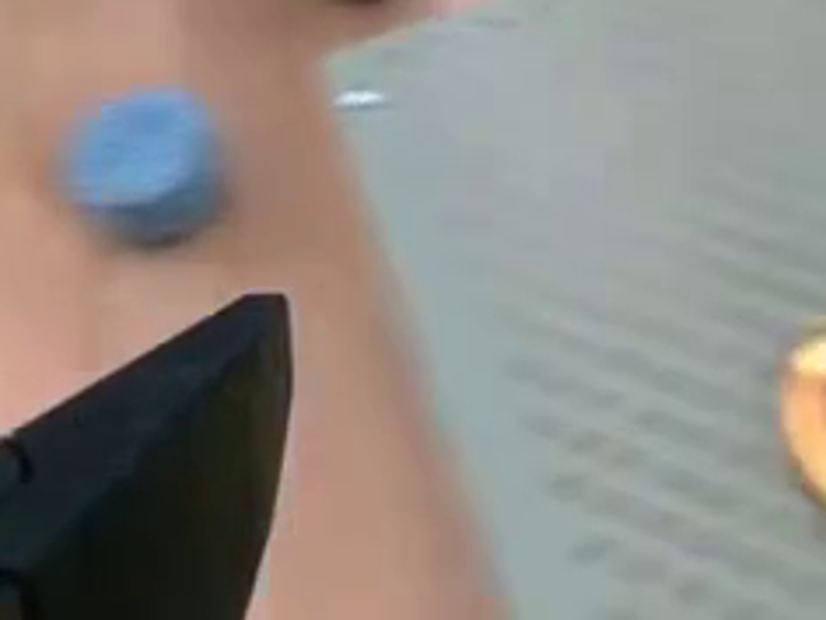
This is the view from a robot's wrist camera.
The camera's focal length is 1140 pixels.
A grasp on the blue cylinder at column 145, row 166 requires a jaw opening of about 6.1 cm.
